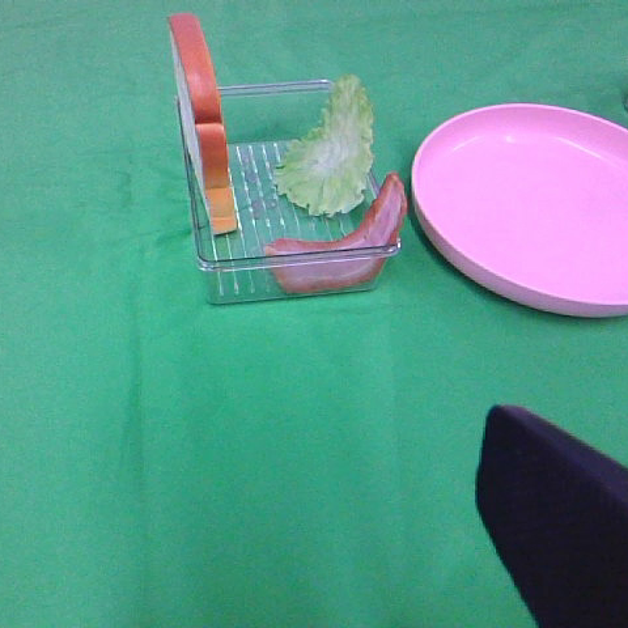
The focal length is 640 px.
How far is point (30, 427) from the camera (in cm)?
38.8
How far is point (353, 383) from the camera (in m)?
0.408
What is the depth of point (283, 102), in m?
0.539
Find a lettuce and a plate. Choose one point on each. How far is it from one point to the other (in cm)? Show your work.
Lettuce: at (323, 169), depth ~ 51.6 cm
Plate: at (527, 190), depth ~ 50.8 cm
Difference in the image plane ~ 15.9 cm
Depth difference = 51.6 - 50.8 = 0.8 cm
Total distance = sqrt(difference in the image plane**2 + depth difference**2) = sqrt(15.9**2 + 0.8**2) = 15.9 cm
